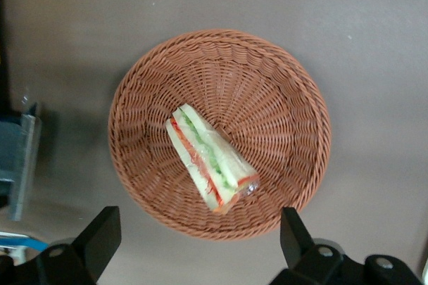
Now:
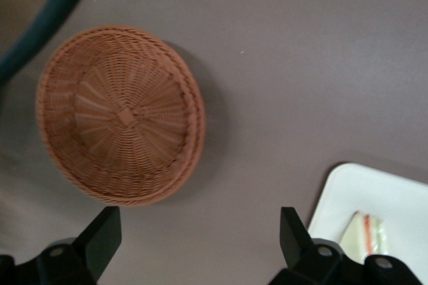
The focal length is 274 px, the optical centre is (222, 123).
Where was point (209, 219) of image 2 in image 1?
[324, 232]
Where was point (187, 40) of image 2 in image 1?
[281, 34]
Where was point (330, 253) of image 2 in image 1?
on the gripper
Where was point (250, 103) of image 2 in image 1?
[365, 96]
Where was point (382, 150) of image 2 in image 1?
out of view
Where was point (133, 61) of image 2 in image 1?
[219, 71]
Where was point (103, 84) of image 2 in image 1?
[183, 104]
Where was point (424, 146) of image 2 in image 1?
out of view
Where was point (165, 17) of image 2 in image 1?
[251, 11]
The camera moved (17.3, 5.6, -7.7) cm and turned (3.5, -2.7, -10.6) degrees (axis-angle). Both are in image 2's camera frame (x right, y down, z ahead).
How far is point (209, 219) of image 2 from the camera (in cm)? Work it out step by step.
Match in image 1: (324, 232)
Lens distortion: small
Corrected for the turn = (324, 232) rotated by (-3.5, 2.7, 10.6) degrees = (318, 273)
Disparity in x = 318 - 209 = 109 px
Pixels from centre = 318 - 222 = 96 px
Depth = (focal length * move right - pixels from centre * move ahead) / disparity = (274 * 17.3 - 96 * (-7.7)) / 109 = (4740.2 - (-739.2)) / 109 = 5479.4 / 109 = 50.3 cm
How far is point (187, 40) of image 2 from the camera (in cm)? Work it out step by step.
Match in image 1: (281, 34)
Lens distortion: small
Corrected for the turn = (281, 34) rotated by (-3.5, 2.7, 10.6) degrees = (307, 64)
Disparity in x = 307 - 187 = 120 px
Pixels from centre = 307 - 222 = 85 px
Depth = (focal length * move right - pixels from centre * move ahead) / disparity = (274 * 17.3 - 85 * (-7.7)) / 120 = (4740.2 - (-654.5)) / 120 = 5394.7 / 120 = 45.0 cm
